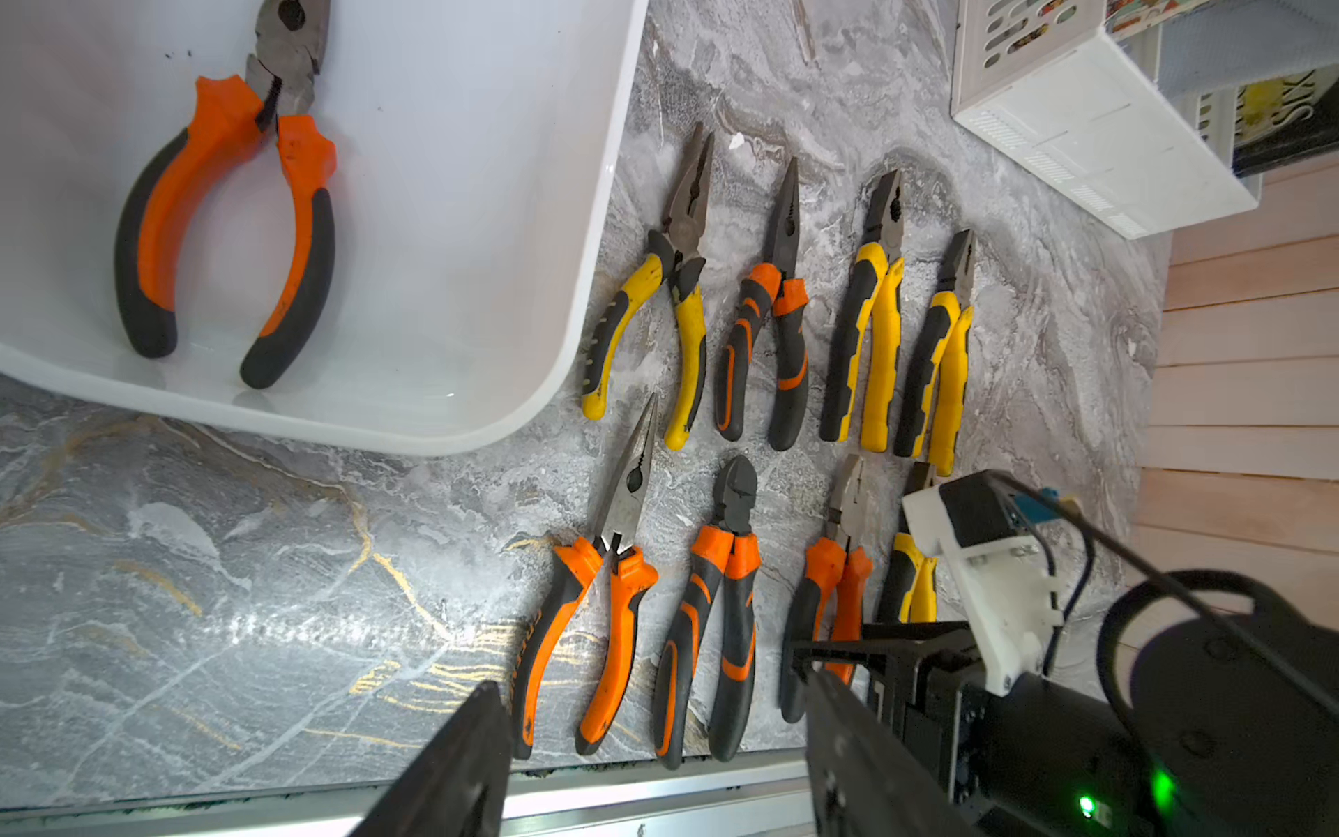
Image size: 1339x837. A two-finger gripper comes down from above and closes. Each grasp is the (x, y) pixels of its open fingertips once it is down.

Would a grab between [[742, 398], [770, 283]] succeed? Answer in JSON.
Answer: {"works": false, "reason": "too_narrow"}

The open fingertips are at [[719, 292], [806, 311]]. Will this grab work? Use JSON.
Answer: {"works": true}

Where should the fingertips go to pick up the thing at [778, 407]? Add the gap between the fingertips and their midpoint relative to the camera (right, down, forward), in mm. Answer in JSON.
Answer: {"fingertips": [[721, 282], [804, 327]], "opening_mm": 65, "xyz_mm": [63, -67, 276]}

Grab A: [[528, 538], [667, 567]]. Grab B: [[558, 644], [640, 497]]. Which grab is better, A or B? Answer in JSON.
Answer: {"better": "A", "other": "too_narrow"}

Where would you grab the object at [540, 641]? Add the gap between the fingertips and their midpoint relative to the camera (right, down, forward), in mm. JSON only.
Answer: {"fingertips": [[531, 541], [660, 582]], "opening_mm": 73, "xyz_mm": [-29, 63, 234]}

